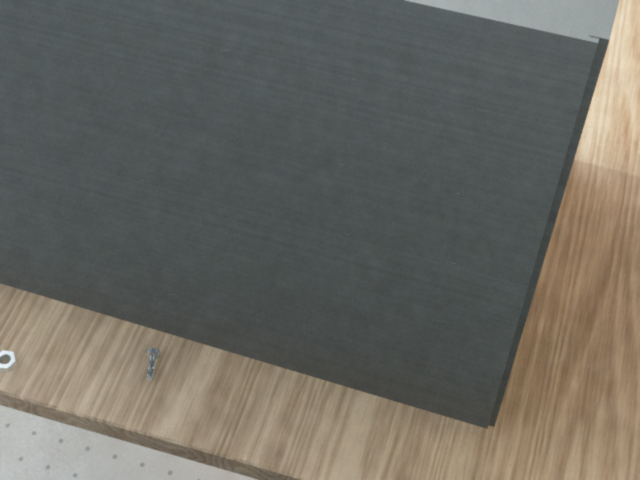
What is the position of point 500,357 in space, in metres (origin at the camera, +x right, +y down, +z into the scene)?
(0.133, 0.087, 0.765)

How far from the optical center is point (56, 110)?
70.4cm

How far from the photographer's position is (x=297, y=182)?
2.225 feet

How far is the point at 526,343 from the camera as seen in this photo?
2.974 feet

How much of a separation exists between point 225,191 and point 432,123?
180 millimetres

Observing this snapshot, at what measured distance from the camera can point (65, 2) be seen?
0.614 metres

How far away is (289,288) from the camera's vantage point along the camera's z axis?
787 millimetres

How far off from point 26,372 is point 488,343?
401mm

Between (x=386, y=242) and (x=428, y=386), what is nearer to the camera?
(x=386, y=242)

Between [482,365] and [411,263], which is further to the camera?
[482,365]

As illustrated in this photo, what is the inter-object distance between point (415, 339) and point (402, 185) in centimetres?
17.8

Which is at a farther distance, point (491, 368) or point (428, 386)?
point (428, 386)

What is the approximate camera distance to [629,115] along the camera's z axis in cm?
106.3

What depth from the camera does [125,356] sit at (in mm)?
901

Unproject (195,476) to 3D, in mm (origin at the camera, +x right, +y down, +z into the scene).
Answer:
(-194, 368, 1613)

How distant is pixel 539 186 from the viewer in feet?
1.983

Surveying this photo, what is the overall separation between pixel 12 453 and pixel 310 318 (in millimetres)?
993
